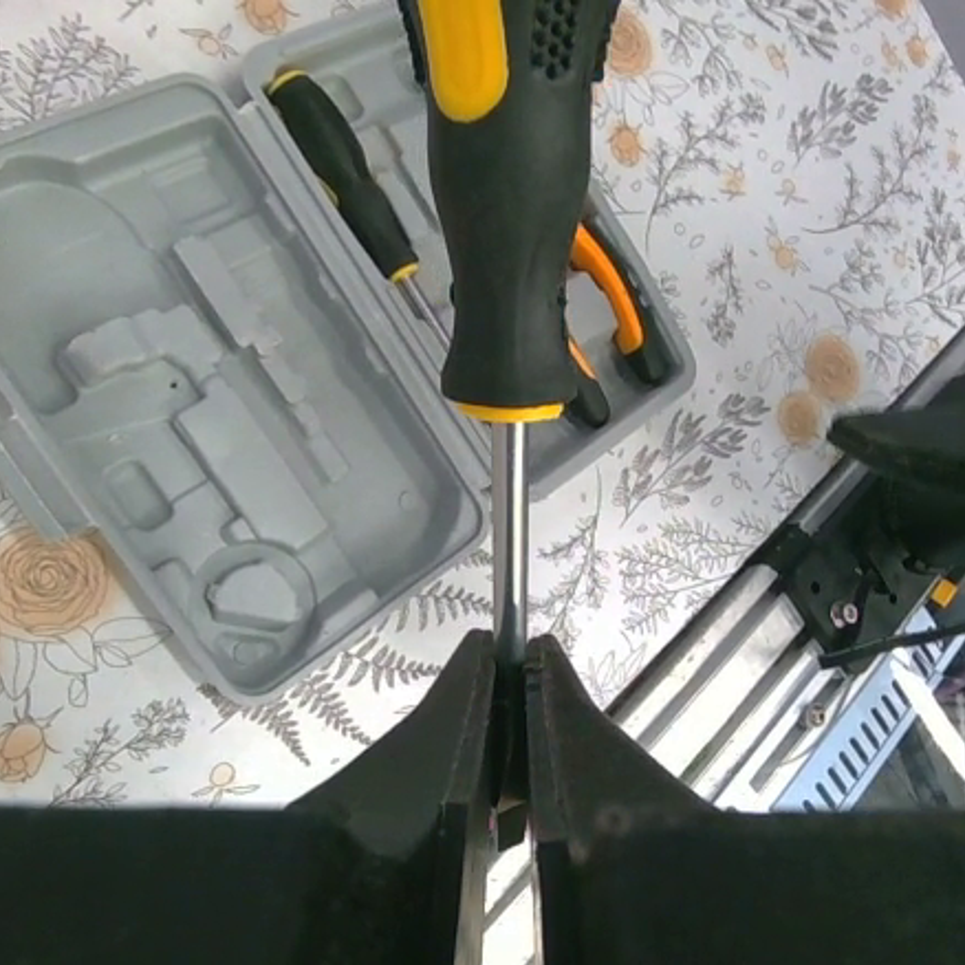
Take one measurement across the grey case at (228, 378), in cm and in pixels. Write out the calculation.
Real size ≈ 20.7 cm
Opposite edges: (130, 92), (323, 653)
Size in the image = sqrt((323 - 130)^2 + (653 - 92)^2) = 593 px
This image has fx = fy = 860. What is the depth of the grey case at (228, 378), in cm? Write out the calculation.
Depth = focal length * real size / size in the image = 860 * 20.7 / 593 = 30.0 cm
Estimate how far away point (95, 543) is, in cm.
29.4
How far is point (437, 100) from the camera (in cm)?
9.3
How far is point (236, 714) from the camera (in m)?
0.309
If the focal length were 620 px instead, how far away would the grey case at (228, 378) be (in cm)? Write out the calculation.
Depth = focal length * real size / size in the image = 620 * 20.7 / 593 = 21.6 cm
